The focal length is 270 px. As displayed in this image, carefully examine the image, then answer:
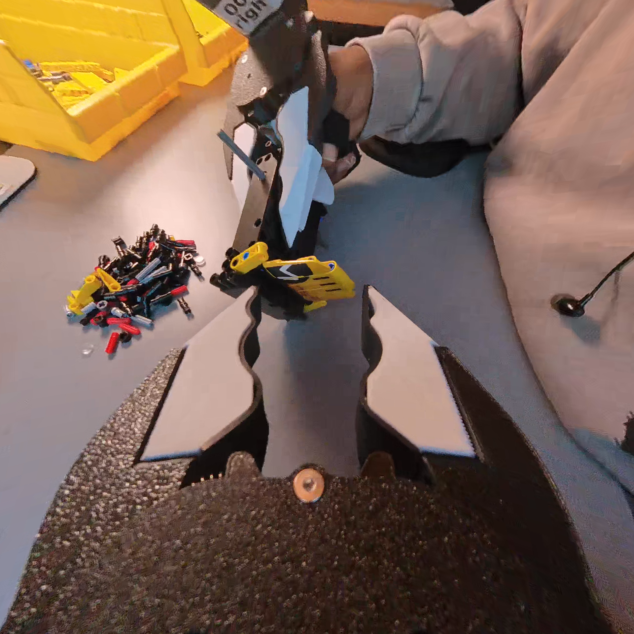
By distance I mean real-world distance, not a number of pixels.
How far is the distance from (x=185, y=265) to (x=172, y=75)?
306mm

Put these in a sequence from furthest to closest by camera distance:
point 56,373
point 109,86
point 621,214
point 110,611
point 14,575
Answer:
point 109,86, point 56,373, point 621,214, point 14,575, point 110,611

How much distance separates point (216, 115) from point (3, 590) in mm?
478

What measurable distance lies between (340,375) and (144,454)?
0.14 m

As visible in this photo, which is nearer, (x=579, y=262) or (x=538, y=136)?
(x=579, y=262)

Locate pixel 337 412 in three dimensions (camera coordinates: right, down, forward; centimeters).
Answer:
(1.4, 6.5, 18.1)

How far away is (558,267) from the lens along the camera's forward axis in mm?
189

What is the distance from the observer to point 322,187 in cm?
20.4

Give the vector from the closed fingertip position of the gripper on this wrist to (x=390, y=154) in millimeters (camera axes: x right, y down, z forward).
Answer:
(87, -179, 164)

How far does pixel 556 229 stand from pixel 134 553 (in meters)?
0.28

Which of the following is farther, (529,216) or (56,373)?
(529,216)

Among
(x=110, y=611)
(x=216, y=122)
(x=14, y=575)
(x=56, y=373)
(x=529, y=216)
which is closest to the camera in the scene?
(x=110, y=611)

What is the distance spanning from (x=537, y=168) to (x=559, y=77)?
0.07m

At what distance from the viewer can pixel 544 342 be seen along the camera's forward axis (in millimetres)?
190

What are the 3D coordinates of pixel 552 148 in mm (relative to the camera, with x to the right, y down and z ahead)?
(188, -135, 212)

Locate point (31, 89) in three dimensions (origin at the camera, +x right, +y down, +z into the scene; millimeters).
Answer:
(-254, -202, 236)

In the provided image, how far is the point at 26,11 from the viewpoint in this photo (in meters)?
0.36

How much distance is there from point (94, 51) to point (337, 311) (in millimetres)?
521

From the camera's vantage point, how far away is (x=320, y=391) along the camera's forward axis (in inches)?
7.36

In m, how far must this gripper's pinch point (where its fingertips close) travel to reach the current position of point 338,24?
0.64

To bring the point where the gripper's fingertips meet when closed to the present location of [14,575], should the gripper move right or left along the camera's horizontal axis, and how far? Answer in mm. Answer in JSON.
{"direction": "left", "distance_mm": 154}

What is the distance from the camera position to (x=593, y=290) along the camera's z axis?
6.53 inches

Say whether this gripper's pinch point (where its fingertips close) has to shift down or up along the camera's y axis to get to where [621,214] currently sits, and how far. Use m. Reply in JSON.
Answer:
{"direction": "up", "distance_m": 0.049}

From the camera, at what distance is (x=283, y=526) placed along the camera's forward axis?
4.6 centimetres

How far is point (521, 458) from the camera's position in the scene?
6.1cm

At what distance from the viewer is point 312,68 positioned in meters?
0.17

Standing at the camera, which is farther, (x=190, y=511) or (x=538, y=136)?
(x=538, y=136)
